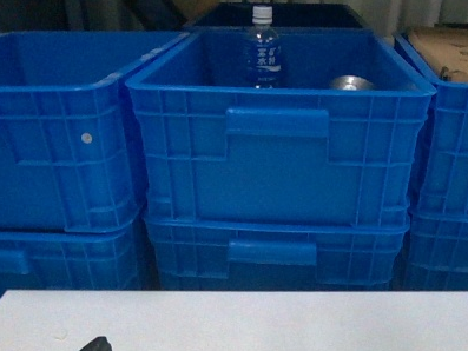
Operator: Am I, at my fingertips, closer than 50 cm to the blue box at pixel column 300, row 153? (Y/N)
Robot: Y
Operator: Check whether the end effector's approach axis comes within 4 cm of the handle at pixel column 278, row 123. (Y/N)
Robot: N
Operator: How far is the handle at pixel column 278, row 123 in front of your fingers, counting only the direction they point (centimeters)?
Robot: 38.6 cm
